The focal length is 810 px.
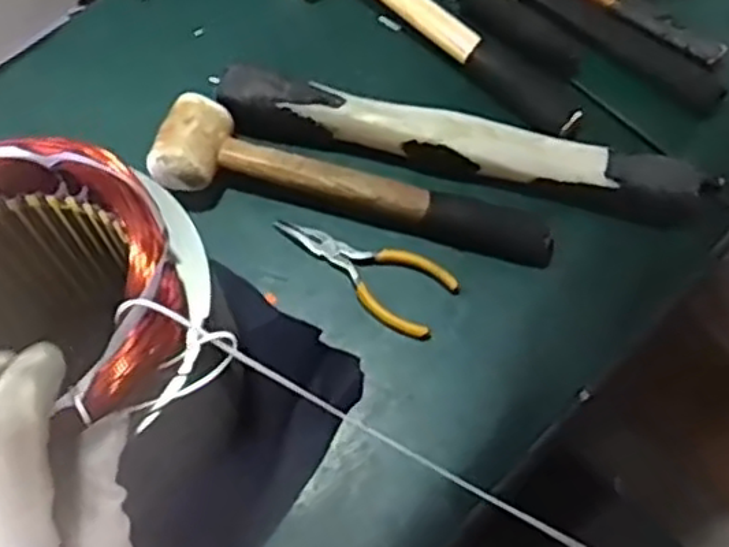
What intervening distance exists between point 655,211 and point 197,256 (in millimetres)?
302

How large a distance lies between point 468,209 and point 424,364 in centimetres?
10.6

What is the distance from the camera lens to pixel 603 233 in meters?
0.51

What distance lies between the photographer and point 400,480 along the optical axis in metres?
0.46

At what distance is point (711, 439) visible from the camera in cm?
121.9

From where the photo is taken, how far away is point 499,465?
0.47 meters

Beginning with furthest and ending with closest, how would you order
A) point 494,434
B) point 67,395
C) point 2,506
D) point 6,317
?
point 494,434
point 6,317
point 67,395
point 2,506

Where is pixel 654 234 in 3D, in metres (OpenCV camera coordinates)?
(0.183, -0.025, 0.509)

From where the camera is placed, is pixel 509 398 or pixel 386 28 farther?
pixel 386 28

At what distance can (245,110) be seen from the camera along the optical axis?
0.55m

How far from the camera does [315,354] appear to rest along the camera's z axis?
0.49 metres

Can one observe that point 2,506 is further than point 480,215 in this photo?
No

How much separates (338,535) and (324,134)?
25.9 cm

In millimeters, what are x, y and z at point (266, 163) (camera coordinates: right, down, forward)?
(-64, -72, 528)

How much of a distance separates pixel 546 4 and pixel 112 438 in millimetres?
457

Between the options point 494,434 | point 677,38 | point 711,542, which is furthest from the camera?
point 711,542

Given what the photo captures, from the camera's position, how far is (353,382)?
0.48 m

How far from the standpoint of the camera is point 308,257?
1.719ft

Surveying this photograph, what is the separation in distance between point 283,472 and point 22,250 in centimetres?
17.9

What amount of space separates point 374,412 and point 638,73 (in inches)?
12.25

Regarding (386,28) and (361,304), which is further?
(386,28)

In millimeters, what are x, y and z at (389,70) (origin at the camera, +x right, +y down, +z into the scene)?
(18, -151, 598)

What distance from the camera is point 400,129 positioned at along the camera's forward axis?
1.747 ft
